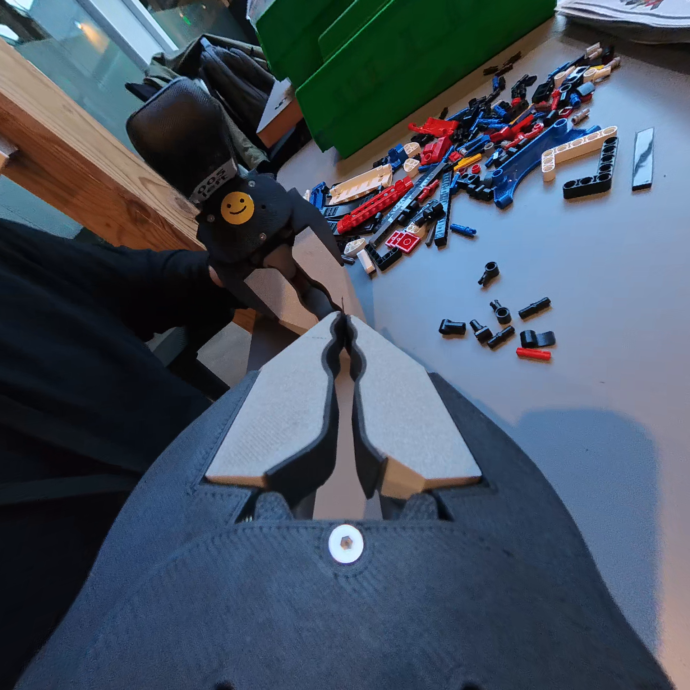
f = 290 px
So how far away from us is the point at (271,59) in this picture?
49 centimeters
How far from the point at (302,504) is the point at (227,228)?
20 centimeters
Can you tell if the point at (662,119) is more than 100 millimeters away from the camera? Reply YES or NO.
YES
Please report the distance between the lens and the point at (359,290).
27 centimeters
